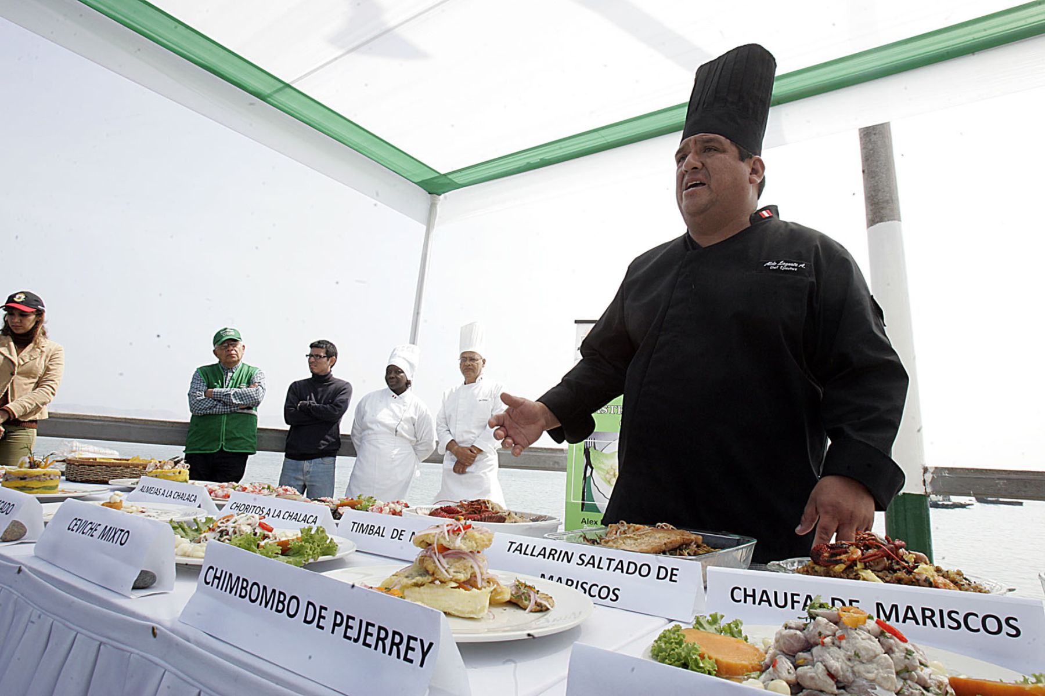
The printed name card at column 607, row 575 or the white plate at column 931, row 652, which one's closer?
white plate

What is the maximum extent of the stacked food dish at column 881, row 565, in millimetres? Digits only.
255

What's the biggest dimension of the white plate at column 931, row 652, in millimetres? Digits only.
301

